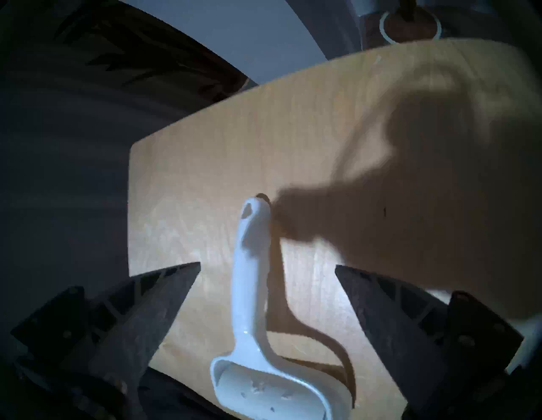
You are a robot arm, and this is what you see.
> Is it the point at (250,148) or the point at (120,217) that's closer to the camera?
the point at (250,148)
> Q: distance between the point at (221,274) and the point at (250,148)? Answer in centimetres.
13.2 cm
> Distance of the point at (221,274) from camera < 30 cm? Reply YES or NO.
YES
> What is the true 3D distance from the point at (110,234) to the point at (222,106)? Answer in centimetres.
92.5 cm
> Let me know the depth of the point at (218,327). Answer in centimetres.
21.7 cm
